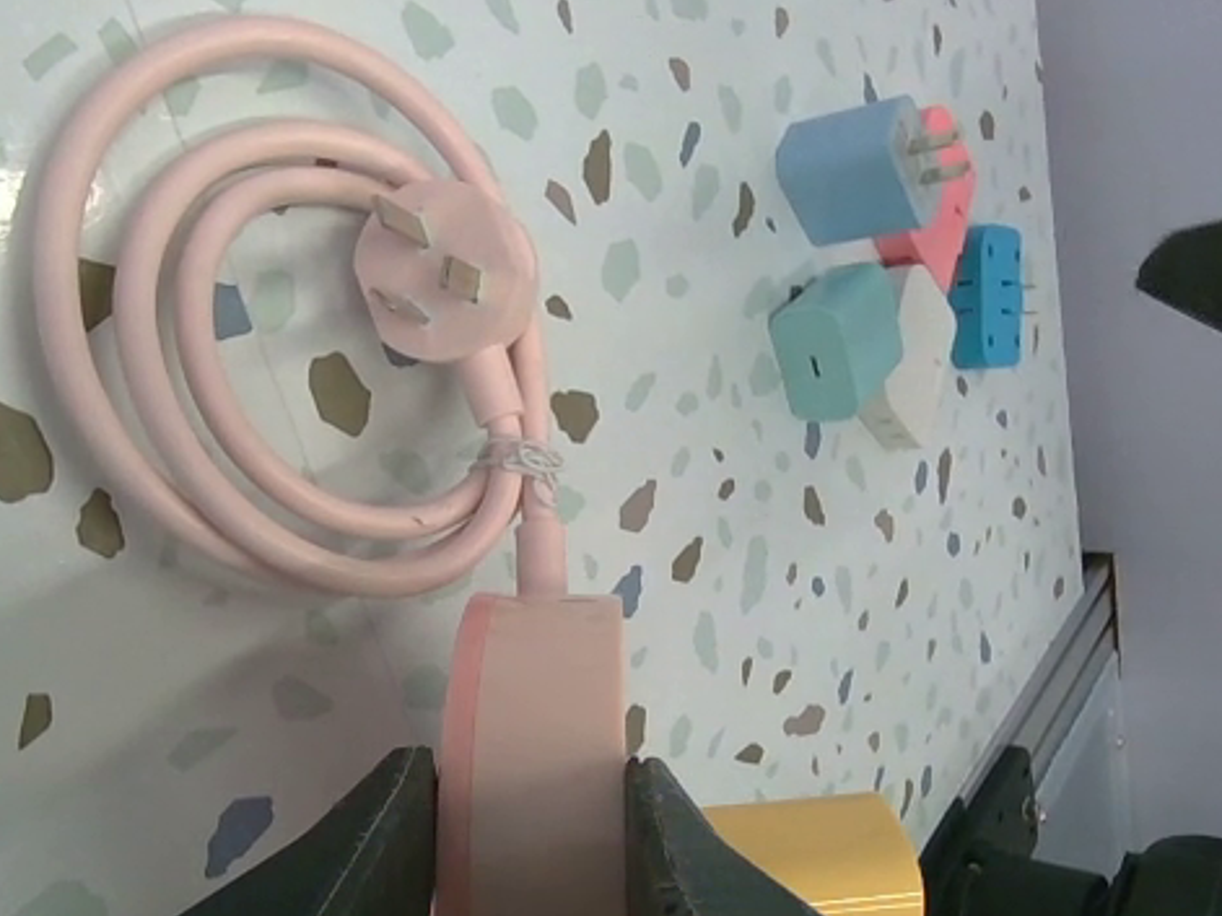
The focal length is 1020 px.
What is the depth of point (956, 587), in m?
0.49
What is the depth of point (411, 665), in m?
0.24
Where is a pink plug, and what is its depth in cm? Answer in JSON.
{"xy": [935, 247], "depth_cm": 41.1}
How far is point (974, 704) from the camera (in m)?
0.52
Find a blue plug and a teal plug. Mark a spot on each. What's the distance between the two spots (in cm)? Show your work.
Blue plug: pixel (860, 169), depth ≈ 33.0 cm
Teal plug: pixel (836, 338), depth ≈ 33.7 cm
Difference across the image ≈ 5.4 cm
Depth difference = 33.7 - 33.0 = 0.7 cm
Distance = √(difference across the image² + depth difference²) = √(5.4² + 0.7²) = 5.4 cm
